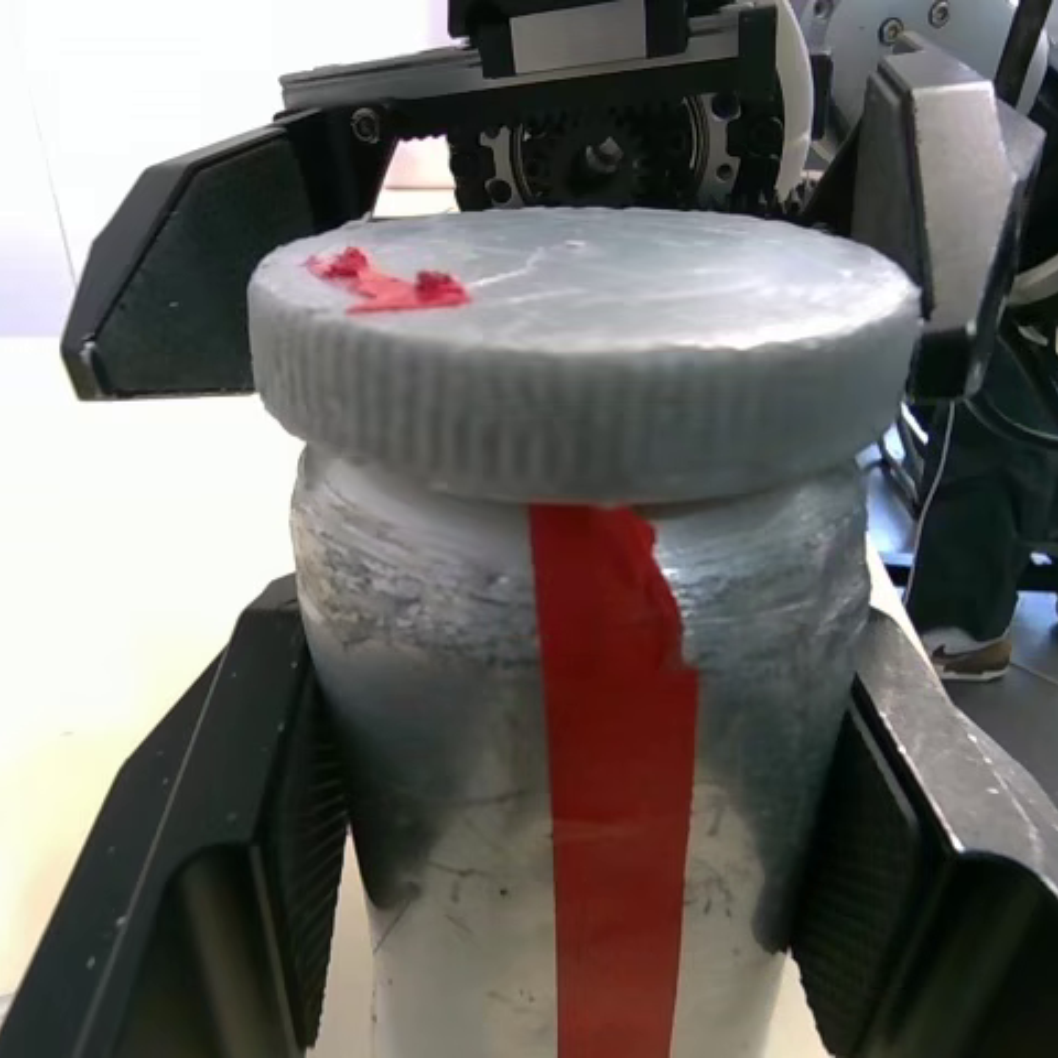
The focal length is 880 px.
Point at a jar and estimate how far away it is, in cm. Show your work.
Position in the image: (583, 816)
Edges: (309, 633), (858, 633)
Span in the image = 858 - 309 = 549 px
Actual span ~ 4.2 cm
Depth = focal length * actual span / span in the image = 880 * 4.2 / 549 = 6.7 cm
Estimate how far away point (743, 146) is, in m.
0.129
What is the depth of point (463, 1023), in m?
0.077
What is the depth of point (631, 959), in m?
0.070
